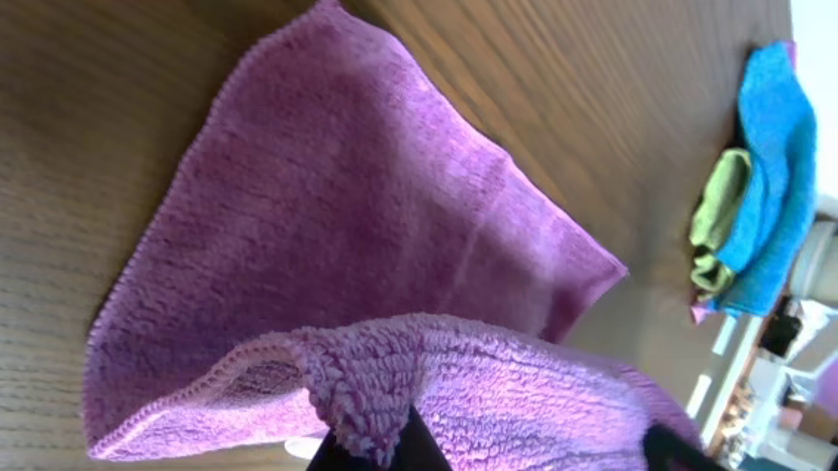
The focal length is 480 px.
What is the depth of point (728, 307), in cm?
52.3
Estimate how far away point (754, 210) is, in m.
0.486
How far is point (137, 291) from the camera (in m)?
0.145
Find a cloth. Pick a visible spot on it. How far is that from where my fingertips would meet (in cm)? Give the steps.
Where the fingertips would meet: pixel (365, 423), depth ≈ 9.5 cm
Cloth: pixel (757, 251), depth ≈ 50.3 cm
Ahead = object depth - fingertip depth = 50.3 - 9.5 = 40.8 cm
Right of the fingertips ≈ 41.3 cm
Down from the fingertips ≈ -3.6 cm
Distance = √(ahead² + right² + down²) = √(40.8² + 41.3² + (-3.6)²) = 58.2 cm
